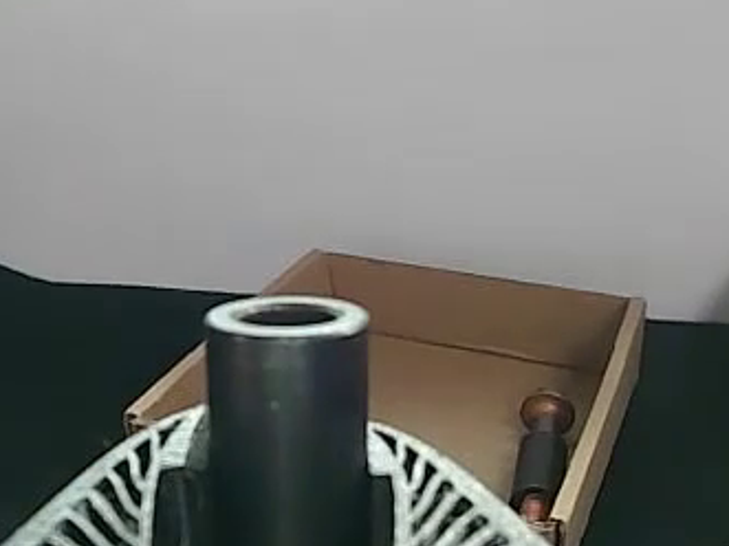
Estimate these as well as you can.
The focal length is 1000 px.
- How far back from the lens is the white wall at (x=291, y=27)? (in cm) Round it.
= 46
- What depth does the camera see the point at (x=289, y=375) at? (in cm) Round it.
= 11
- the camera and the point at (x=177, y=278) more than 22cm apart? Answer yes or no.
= Yes
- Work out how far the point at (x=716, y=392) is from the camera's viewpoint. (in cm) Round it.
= 42
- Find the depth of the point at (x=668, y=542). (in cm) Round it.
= 34
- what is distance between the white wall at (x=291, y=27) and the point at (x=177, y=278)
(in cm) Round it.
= 15
